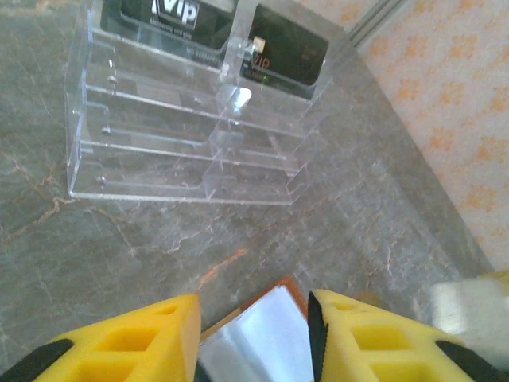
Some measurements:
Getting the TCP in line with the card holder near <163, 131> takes 6.6 centimeters left and 1.3 centimeters up.
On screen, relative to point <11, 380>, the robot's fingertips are higher.
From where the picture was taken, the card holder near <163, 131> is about 22.5 centimeters away.
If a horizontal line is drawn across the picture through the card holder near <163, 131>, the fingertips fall below it.
